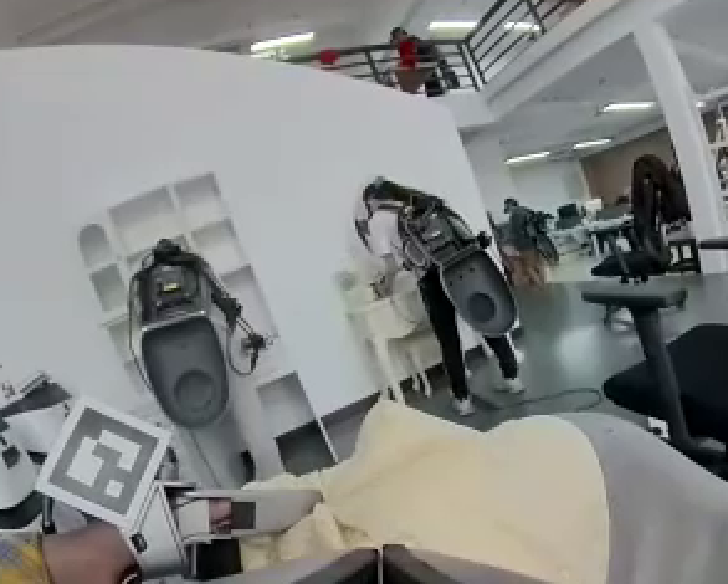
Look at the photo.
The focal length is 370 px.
Distance between the surface at column 619, row 292 and the surface at column 605, row 197 please
Answer in a sentence.
In the real scene, the surface at column 619, row 292 and the surface at column 605, row 197 are separated by 19.5 feet, point to point.
Can you see whether the surface at column 127, row 470 or the surface at column 371, row 344 is farther from the camera? Answer in a sentence.
Depth comparison of the surface at column 127, row 470 and the surface at column 371, row 344: the farther is the surface at column 371, row 344.
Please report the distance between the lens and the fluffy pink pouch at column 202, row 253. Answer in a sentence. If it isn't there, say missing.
missing
How far back from the lens is the clothing at column 505, row 495? Answer in a sentence. If it isn't there, say missing.
The range from the camera to the clothing at column 505, row 495 is 0.7 feet.
